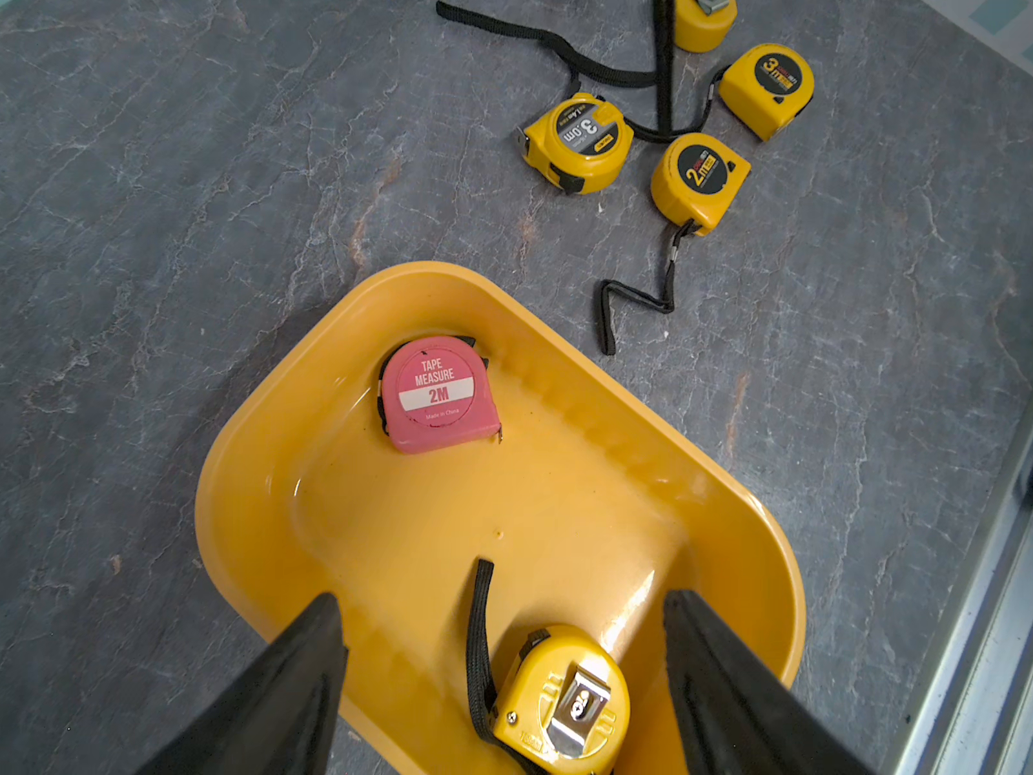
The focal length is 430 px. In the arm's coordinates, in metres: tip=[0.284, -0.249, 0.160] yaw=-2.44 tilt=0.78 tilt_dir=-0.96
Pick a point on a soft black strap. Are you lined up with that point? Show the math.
Soft black strap: at (480, 639)
Going straight down, the gripper lands at: (475, 562)
Error right in the image ≈ 0.002 m
Error up in the image ≈ -0.032 m
Image right, in the arm's axes = (cos(yaw), sin(yaw)) = (cos(-2.44), sin(-2.44)) = (-0.764, -0.645)
Image up, in the arm's axes = (-sin(yaw), cos(yaw)) = (0.645, -0.764)
Move = error right × image right + error up × image up = 0.002 × (-0.764, -0.645) + (-0.032) × (0.645, -0.764) = (-0.022, 0.023) m
Goal = tip + move = (0.284, -0.249) + (-0.022, 0.023) = (0.262, -0.226) m
Length of the move = √((-0.022)² + 0.023²) = 0.032 m
Lined up (within 0.02 m)? 0.032 ≥ 0.02, so no
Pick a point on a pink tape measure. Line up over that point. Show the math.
Pink tape measure: at (439, 396)
Going straight down, the gripper lands at: (475, 562)
Error right in the image ≈ -0.021 m
Error up in the image ≈ 0.081 m
Image right, in the arm's axes = (cos(yaw), sin(yaw)) = (cos(-2.44), sin(-2.44)) = (-0.764, -0.645)
Image up, in the arm's axes = (-sin(yaw), cos(yaw)) = (0.645, -0.764)
Move = error right × image right + error up × image up = -0.021 × (-0.764, -0.645) + 0.081 × (0.645, -0.764) = (0.068, -0.048) m
Goal = tip + move = (0.284, -0.249) + (0.068, -0.048) = (0.352, -0.297) m
Length of the move = √(0.068² + (-0.048)²) = 0.083 m
Already lined up (within 0.02 m)? 0.083 ≥ 0.02, so no
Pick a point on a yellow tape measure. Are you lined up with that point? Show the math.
Yellow tape measure: at (563, 698)
Going straight down, the gripper lands at: (475, 562)
Error right in the image ≈ 0.040 m
Error up in the image ≈ -0.053 m
Image right, in the arm's axes = (cos(yaw), sin(yaw)) = (cos(-2.44), sin(-2.44)) = (-0.764, -0.645)
Image up, in the arm's axes = (-sin(yaw), cos(yaw)) = (0.645, -0.764)
Move = error right × image right + error up × image up = 0.040 × (-0.764, -0.645) + (-0.053) × (0.645, -0.764) = (-0.065, 0.015) m
Goal = tip + move = (0.284, -0.249) + (-0.065, 0.015) = (0.219, -0.234) m
Length of the move = √((-0.065)² + 0.015²) = 0.067 m
Lined up (within 0.02 m)? 0.067 ≥ 0.02, so no
